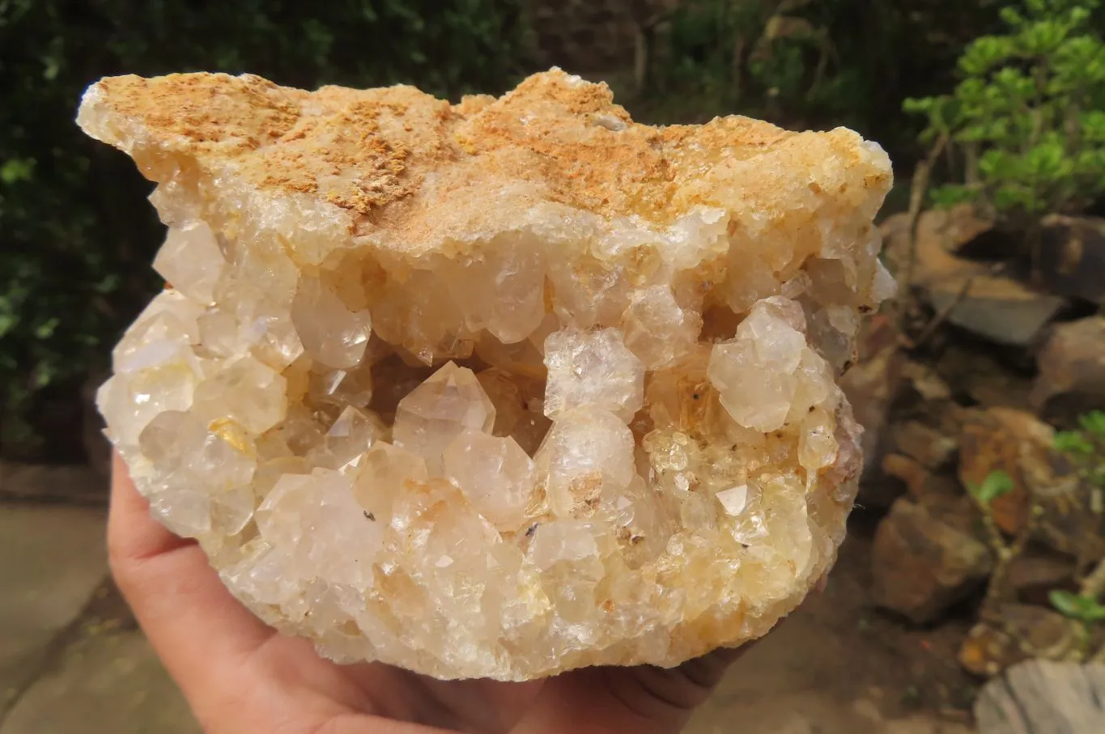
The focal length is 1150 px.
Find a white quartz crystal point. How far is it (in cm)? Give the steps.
Pixel: (768, 367)
Endpoints: (757, 430), (780, 298)
Size in pixels = √((780 - 757)² + (430 - 298)²) = 134 px
Physical size ≈ 2.6 cm
Distance = focal length × physical size / size in pixels = 1150 × 2.6 / 134 = 22.3 cm
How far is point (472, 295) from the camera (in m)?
0.227
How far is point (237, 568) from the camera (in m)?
0.234
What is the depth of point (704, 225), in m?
0.222
